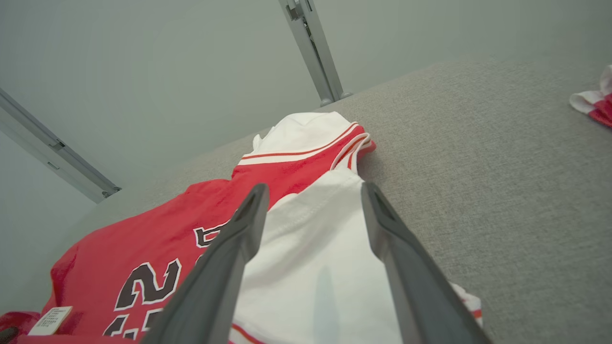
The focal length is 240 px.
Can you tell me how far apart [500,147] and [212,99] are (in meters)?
0.75

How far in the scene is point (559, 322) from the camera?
102mm

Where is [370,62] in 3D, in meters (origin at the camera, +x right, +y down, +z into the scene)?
(0.181, -0.302, 0.651)

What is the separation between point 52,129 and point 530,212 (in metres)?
1.28

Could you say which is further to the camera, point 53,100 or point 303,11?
point 53,100

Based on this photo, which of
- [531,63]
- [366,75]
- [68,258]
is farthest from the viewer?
[366,75]

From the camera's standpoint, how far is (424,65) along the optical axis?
64.2cm

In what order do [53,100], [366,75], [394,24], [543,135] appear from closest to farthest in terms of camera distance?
[543,135], [394,24], [366,75], [53,100]

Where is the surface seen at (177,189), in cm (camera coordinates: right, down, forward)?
(-20.0, 3.0, 36.7)

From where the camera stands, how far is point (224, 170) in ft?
1.13

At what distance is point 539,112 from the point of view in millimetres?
188

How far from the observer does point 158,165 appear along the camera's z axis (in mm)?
925

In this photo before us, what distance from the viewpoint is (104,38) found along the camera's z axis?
63.7 centimetres

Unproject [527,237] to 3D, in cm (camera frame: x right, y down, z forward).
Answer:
(12.8, 3.8, 13.1)

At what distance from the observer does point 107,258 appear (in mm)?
291

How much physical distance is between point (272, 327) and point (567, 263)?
0.525 feet

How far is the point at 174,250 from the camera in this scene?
24.5 cm

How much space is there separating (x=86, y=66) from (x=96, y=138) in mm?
283

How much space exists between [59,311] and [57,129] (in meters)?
0.93

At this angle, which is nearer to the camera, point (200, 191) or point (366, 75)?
point (200, 191)

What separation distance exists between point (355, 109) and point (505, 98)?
6.45 inches

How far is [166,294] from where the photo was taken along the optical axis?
20.7 centimetres

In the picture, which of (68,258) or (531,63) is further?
(68,258)
